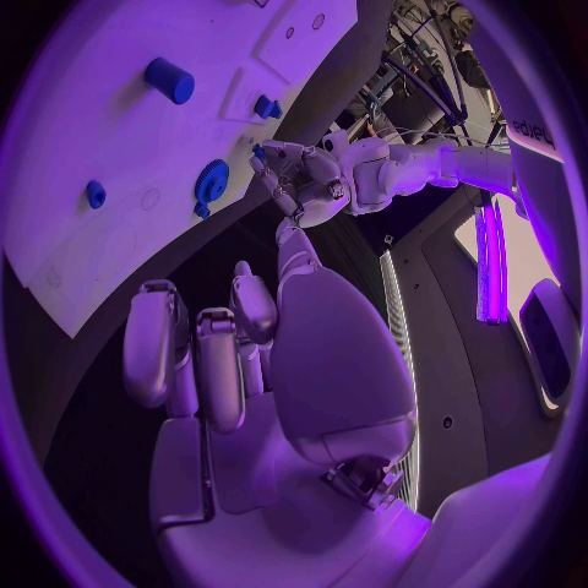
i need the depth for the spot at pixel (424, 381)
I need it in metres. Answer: ~1.187 m
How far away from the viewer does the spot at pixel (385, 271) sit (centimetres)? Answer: ~248.9 cm
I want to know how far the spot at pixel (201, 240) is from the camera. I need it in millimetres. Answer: ~331 mm
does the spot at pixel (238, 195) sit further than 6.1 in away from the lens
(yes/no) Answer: yes
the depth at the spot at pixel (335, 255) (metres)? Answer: ~1.461 m
